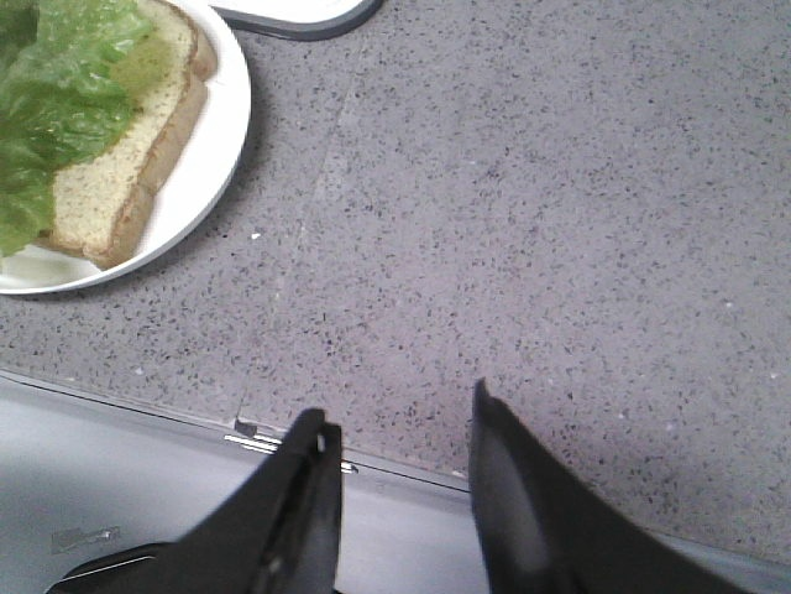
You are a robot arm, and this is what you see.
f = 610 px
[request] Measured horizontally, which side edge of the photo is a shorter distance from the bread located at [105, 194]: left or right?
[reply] left
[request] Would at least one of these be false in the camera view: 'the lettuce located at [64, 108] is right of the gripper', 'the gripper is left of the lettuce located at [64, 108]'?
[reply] yes
